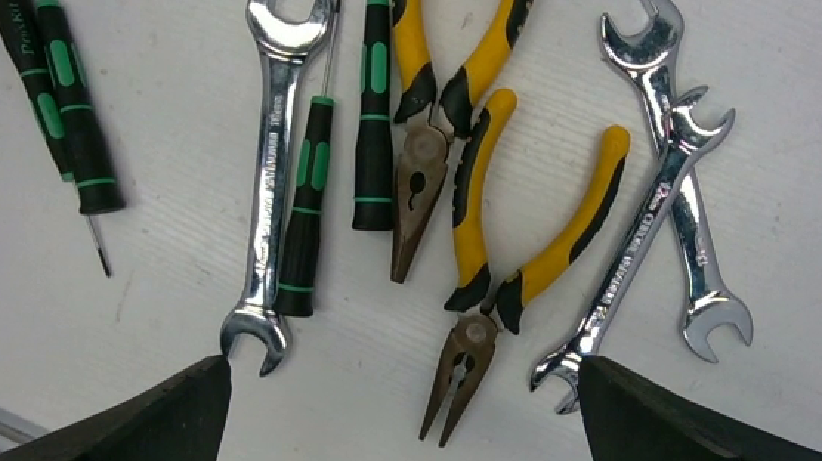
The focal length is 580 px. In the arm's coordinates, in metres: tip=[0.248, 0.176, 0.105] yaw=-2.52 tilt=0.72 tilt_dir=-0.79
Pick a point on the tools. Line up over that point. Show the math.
Tools: at (472, 189)
Where the gripper would land: (439, 298)
Error right in the image: about 0.016 m
Error up in the image: about 0.049 m
Image right, in the arm's axes = (cos(yaw), sin(yaw)) = (cos(-2.52), sin(-2.52)) = (-0.813, -0.582)
Image up, in the arm's axes = (-sin(yaw), cos(yaw)) = (0.582, -0.813)
Move = error right * image right + error up * image up = 0.016 * (-0.813, -0.582) + 0.049 * (0.582, -0.813) = (0.016, -0.049) m
New position = tip + move = (0.248, 0.176) + (0.016, -0.049) = (0.264, 0.127) m
Distance to move = sqrt(0.016^2 + (-0.049)^2) = 0.052 m
Lined up before moving (within 0.02 m)? 0.052 >= 0.02, so no
